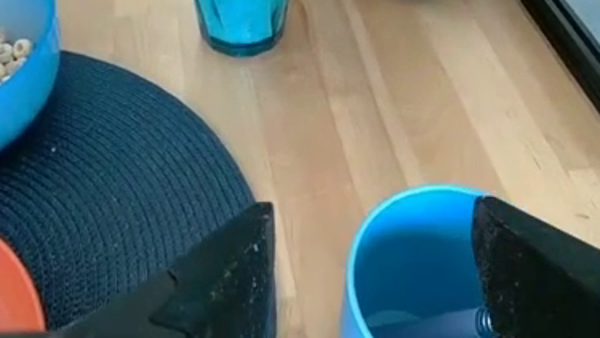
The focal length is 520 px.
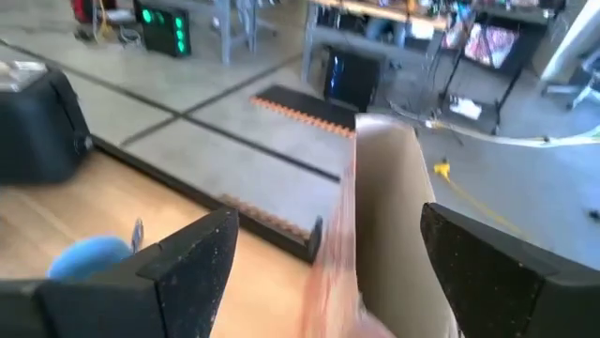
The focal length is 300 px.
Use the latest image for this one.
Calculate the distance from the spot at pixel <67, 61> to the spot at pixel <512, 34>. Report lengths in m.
That's roughly 3.978 m.

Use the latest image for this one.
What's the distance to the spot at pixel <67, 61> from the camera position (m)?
Depth: 2.949 m.

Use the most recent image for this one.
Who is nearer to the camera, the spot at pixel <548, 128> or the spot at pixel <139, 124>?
Closer: the spot at pixel <139, 124>

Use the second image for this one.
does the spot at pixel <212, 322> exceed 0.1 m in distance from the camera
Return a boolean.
False

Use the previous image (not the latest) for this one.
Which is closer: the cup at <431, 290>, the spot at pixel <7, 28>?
The cup at <431, 290> is nearer the lens.

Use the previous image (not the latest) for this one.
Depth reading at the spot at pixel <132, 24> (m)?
Around 0.385 m.

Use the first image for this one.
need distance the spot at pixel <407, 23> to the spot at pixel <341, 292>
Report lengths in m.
About 0.230 m apart.

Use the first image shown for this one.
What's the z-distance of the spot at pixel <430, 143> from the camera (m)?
Approximately 0.338 m.

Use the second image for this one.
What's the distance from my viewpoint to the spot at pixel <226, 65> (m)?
Looks like 3.302 m.

